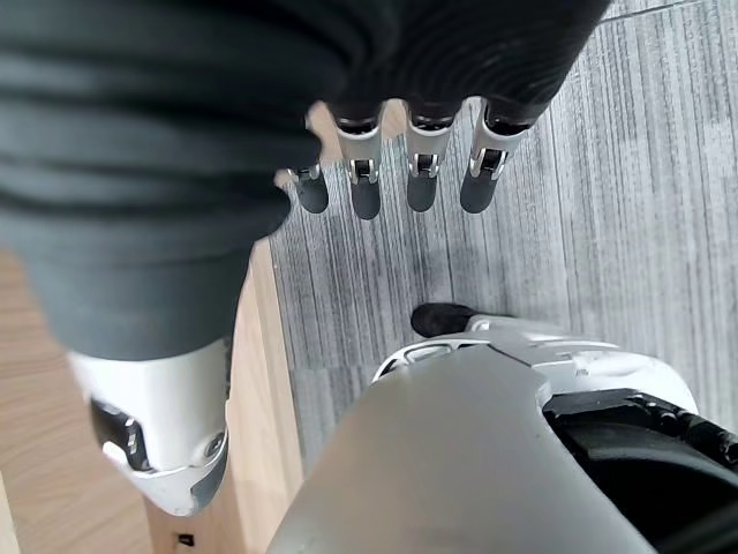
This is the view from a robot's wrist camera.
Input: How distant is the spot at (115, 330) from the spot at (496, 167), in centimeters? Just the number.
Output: 14.0
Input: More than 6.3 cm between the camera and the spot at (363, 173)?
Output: yes
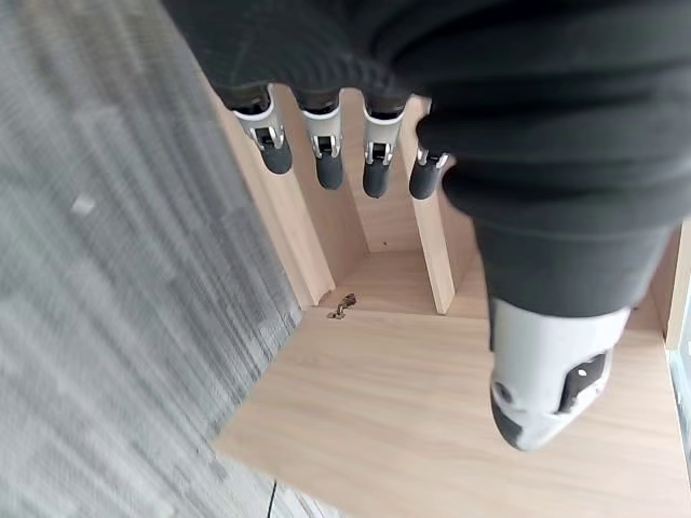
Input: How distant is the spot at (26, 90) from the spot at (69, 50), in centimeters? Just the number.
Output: 9.8
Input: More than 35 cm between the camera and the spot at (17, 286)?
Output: yes
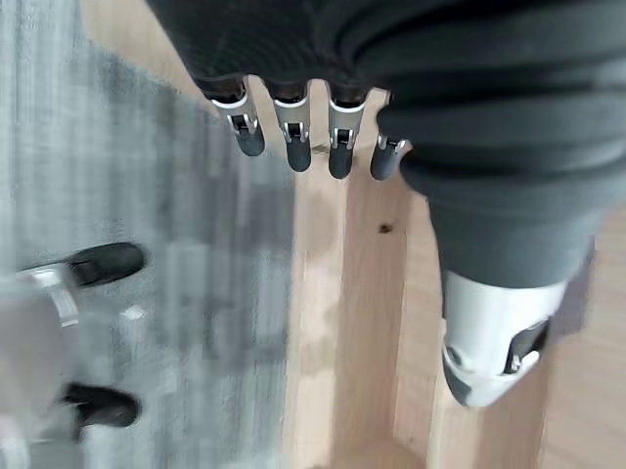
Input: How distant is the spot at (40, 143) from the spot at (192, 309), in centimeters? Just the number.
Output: 35.8
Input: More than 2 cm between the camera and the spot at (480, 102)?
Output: yes
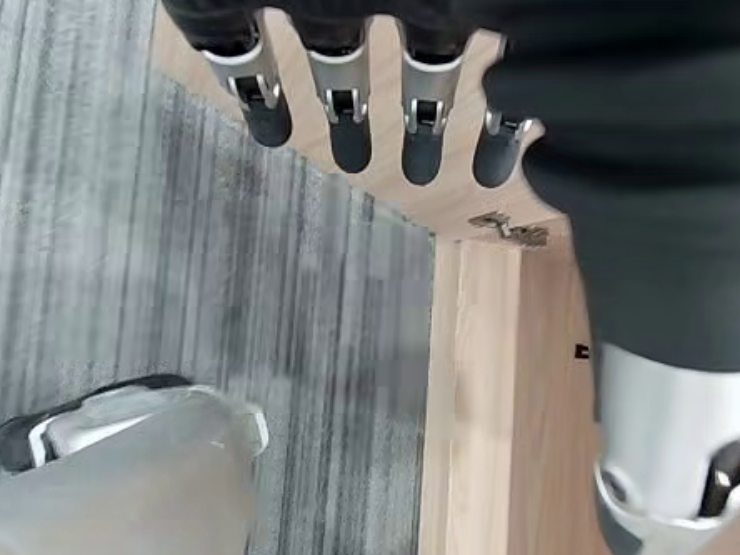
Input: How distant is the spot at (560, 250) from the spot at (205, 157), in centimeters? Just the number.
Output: 44.9
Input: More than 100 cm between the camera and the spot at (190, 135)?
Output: no
